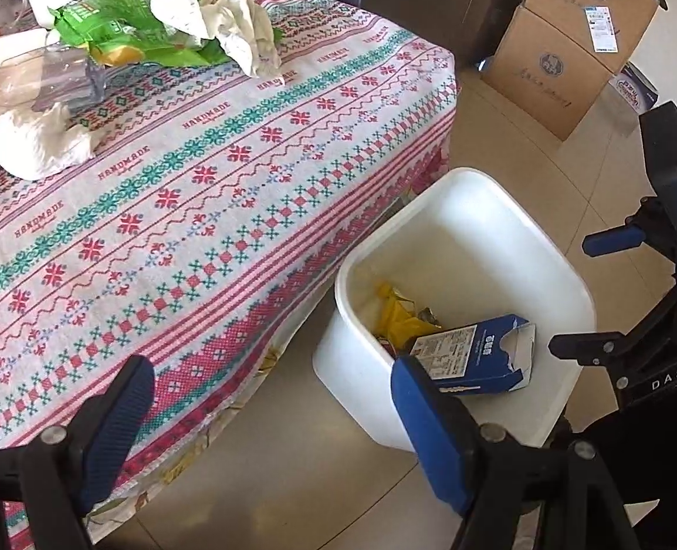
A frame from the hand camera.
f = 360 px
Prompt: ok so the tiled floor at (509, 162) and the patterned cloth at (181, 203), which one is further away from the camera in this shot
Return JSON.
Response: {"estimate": "tiled floor"}

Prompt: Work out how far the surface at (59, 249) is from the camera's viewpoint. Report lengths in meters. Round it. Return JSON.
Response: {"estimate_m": 0.17}

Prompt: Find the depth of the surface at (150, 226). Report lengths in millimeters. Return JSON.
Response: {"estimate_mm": 187}

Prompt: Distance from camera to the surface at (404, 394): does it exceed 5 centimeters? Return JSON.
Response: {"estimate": true}

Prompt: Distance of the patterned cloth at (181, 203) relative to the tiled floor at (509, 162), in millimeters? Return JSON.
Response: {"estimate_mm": 808}

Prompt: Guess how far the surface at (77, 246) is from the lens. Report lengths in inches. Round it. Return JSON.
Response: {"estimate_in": 7}

